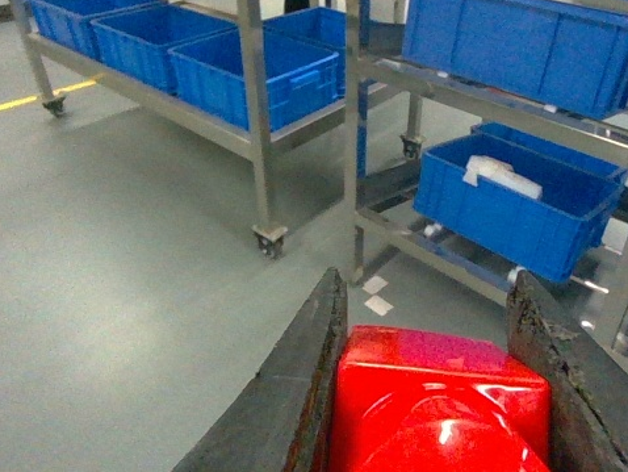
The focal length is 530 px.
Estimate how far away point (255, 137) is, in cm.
139.7
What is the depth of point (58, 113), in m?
2.423
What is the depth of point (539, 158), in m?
1.445
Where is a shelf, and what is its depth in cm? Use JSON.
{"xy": [352, 38], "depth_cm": 114.9}
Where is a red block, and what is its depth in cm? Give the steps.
Pixel: (440, 400)
Endpoints: (335, 398), (549, 398)
Span in the image = 549 - 335 = 214 px
Real span ≈ 3.1 cm
Distance from the camera = focal length · real span / span in the image = 530 · 3.1 / 214 = 7.7 cm
